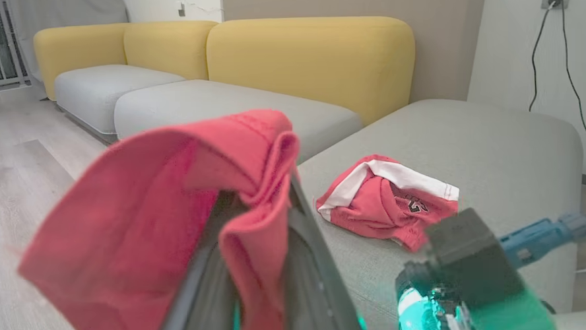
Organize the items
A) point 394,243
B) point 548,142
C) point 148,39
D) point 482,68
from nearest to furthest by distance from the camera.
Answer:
point 394,243 < point 548,142 < point 482,68 < point 148,39

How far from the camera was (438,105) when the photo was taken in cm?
124.7

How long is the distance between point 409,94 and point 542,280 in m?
1.022

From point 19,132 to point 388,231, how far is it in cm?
253.8

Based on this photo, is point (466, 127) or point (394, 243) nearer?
point (394, 243)

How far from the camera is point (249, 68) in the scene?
5.511 ft

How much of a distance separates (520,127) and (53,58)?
9.526ft

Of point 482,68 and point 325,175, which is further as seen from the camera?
point 482,68

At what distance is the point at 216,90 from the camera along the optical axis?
4.870ft

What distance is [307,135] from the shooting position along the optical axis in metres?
1.014

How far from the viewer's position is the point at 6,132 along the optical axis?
2.038 meters

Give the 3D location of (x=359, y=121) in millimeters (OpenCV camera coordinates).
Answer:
(260, -174, 1280)

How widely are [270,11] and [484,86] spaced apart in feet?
3.947

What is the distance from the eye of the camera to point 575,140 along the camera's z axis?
1.000m

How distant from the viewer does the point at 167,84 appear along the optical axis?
5.531 feet

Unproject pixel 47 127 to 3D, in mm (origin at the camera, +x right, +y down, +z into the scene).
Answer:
(-1730, -254, 2122)

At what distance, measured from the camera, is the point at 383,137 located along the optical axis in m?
0.949

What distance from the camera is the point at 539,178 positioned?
28.76 inches

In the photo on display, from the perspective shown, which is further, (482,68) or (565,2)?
(482,68)

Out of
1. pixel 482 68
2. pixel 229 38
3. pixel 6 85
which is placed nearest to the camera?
pixel 482 68

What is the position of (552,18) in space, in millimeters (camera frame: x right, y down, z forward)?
(1013, -568, 1235)

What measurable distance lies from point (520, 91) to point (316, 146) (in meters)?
1.004

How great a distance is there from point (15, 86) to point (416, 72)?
11.596ft
